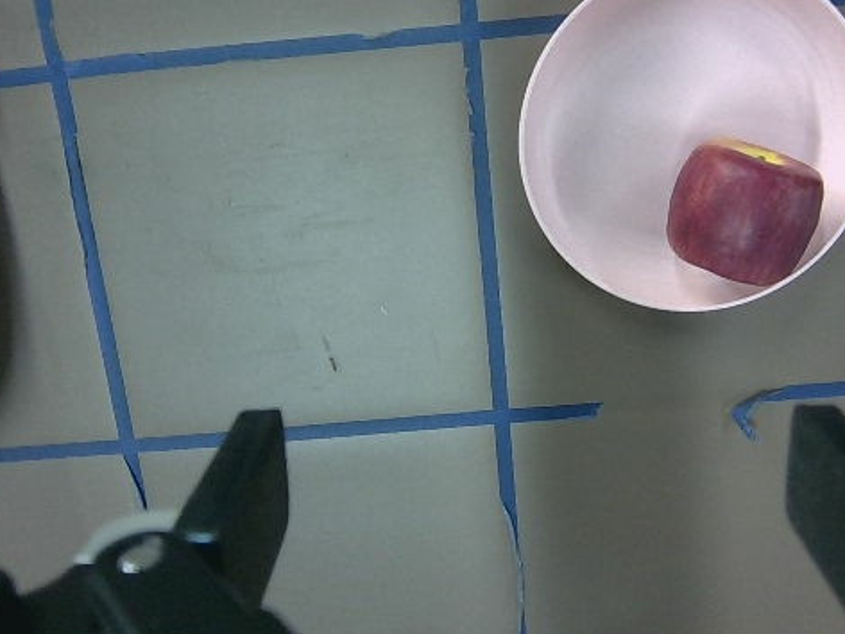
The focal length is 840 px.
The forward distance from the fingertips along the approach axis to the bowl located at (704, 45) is 33 centimeters.
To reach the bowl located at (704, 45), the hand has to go right.
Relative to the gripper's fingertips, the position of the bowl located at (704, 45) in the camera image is higher.
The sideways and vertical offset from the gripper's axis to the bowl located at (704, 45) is 11 centimeters to the right and 7 centimeters up.
